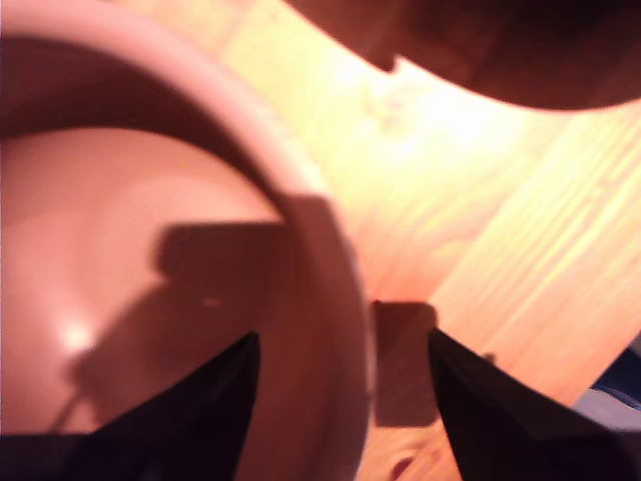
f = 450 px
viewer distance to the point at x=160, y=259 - 18.7 centimeters
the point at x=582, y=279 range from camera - 18.7 centimeters
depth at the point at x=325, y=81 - 17.6 centimeters
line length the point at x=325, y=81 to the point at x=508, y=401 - 13.2 centimeters
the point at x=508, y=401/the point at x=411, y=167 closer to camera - the point at x=508, y=401
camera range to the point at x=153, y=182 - 18.4 centimeters
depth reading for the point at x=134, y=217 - 18.3 centimeters
